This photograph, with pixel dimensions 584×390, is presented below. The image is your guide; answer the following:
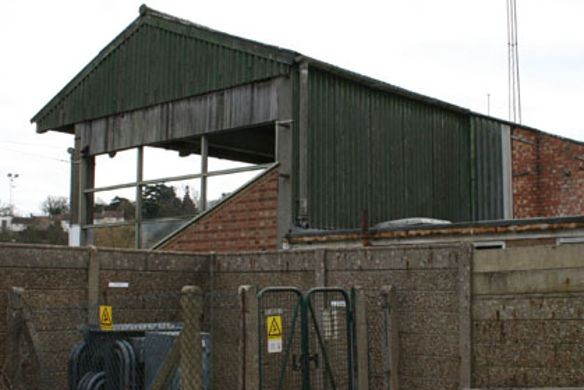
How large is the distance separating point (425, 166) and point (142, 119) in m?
6.30

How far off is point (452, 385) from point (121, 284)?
415 centimetres

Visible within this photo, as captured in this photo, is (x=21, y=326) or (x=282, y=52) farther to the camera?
(x=282, y=52)

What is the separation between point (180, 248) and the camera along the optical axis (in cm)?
1491

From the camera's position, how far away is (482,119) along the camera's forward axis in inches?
713

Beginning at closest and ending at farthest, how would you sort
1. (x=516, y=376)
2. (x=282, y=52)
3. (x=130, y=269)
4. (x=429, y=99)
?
(x=516, y=376) → (x=130, y=269) → (x=282, y=52) → (x=429, y=99)

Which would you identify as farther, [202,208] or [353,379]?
[202,208]

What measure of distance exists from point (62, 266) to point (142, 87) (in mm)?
8503

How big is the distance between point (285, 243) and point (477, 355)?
5690 millimetres

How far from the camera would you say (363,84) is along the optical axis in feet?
49.5

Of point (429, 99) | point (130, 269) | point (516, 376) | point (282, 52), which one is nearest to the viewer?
point (516, 376)

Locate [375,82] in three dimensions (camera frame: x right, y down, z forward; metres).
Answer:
(1.71, -2.29, 15.22)

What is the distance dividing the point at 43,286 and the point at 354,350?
3538 millimetres

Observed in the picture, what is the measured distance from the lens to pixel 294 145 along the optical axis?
1355 cm

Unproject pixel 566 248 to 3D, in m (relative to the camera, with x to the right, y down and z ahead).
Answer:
(2.77, 0.54, 7.38)

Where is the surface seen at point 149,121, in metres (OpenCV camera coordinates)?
(-3.05, -1.57, 16.14)

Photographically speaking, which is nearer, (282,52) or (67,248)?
(67,248)

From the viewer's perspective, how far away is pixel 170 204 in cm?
1553

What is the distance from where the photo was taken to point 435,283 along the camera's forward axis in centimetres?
816

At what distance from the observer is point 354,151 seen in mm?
14749

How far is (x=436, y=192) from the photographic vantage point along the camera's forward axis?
16772 mm

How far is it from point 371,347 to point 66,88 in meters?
12.0

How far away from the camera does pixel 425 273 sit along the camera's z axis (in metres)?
8.24
